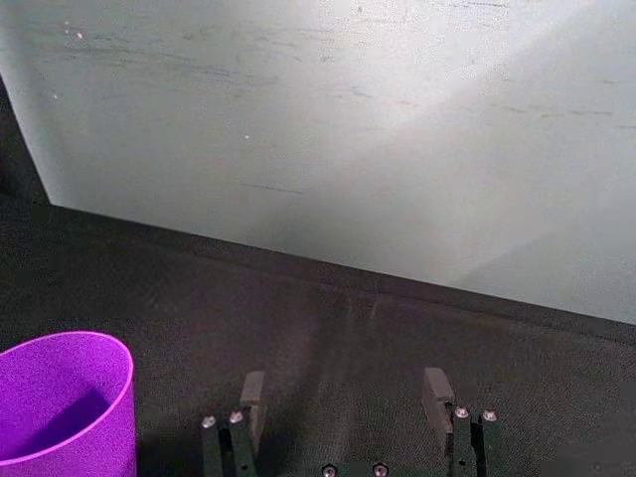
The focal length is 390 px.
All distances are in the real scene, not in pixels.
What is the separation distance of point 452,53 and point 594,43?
17.6cm

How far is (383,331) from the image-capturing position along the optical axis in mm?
323

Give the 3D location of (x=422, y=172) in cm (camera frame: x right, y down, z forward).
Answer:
(17.3, -10.9, 64.1)

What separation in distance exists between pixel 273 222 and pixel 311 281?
39.8cm

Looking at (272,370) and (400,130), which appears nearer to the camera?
(272,370)

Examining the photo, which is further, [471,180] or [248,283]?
[471,180]

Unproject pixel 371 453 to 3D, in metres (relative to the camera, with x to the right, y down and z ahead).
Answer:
(0.032, 0.128, 0.231)

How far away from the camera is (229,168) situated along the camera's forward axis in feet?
2.40

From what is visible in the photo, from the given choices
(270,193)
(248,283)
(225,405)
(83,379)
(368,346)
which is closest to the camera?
(83,379)

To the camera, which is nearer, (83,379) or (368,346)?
(83,379)

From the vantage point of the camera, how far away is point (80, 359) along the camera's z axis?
0.597 feet

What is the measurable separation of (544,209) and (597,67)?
20.8cm

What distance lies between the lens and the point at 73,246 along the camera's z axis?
0.40 meters

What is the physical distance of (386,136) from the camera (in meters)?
0.63

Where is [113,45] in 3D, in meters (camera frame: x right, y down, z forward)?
(-0.359, -0.342, 0.684)

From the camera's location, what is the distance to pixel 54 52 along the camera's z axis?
2.364 feet

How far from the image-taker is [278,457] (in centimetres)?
22.6

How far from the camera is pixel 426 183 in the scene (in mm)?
647

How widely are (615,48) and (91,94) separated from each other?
0.85 meters

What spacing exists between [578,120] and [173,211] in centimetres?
72.8

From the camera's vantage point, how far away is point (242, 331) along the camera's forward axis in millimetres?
313

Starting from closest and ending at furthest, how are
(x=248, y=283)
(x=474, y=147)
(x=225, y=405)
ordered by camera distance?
1. (x=225, y=405)
2. (x=248, y=283)
3. (x=474, y=147)

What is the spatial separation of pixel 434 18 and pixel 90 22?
58.0 centimetres
